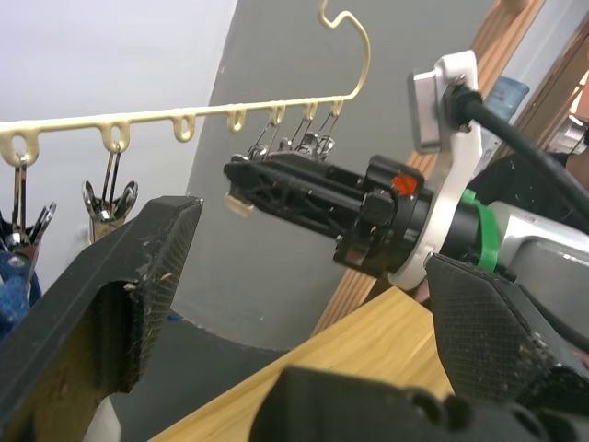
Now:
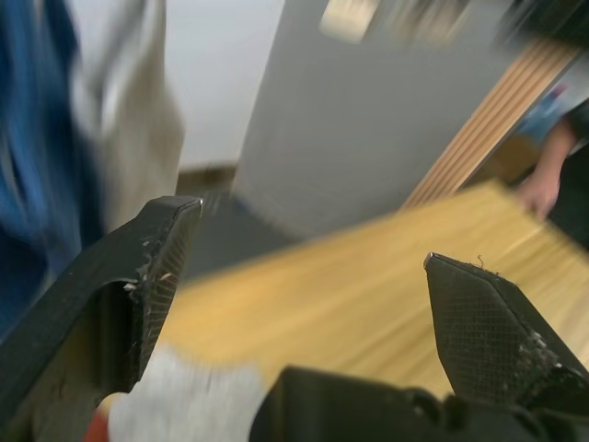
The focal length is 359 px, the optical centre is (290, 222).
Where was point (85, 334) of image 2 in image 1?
on the gripper
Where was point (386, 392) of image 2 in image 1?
on the gripper
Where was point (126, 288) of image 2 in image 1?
on the gripper
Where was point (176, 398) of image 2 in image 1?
out of view
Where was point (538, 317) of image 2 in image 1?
on the gripper
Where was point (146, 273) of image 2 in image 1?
on the gripper
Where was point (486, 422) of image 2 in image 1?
on the gripper
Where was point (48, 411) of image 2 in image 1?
on the gripper
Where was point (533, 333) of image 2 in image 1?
on the gripper
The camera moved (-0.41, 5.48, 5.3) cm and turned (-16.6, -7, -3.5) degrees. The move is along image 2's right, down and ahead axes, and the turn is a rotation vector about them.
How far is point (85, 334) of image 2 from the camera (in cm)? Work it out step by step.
Same point in image 1: it moves with the camera, so can't triangulate
Depth by eye ≈ 6.0 cm
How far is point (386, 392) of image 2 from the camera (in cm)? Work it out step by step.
Same point in image 1: it moves with the camera, so can't triangulate
Depth by eye ≈ 5.2 cm
